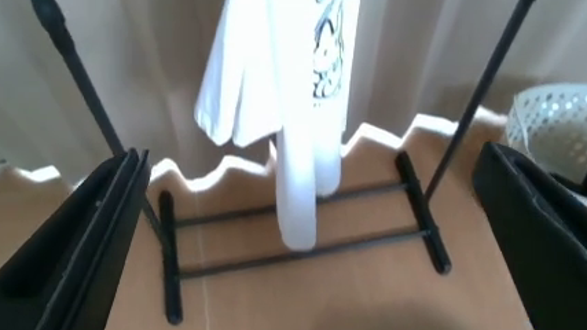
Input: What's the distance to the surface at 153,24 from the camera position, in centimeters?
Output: ~95.6 centimeters
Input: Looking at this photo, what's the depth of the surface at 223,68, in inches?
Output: ~19.2 inches
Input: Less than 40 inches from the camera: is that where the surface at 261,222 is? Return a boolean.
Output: false
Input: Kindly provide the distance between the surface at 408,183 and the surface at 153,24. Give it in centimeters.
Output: ~87.4 centimeters
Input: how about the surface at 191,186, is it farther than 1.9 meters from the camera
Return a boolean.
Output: false
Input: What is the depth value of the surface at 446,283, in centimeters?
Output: ~126.6 centimeters
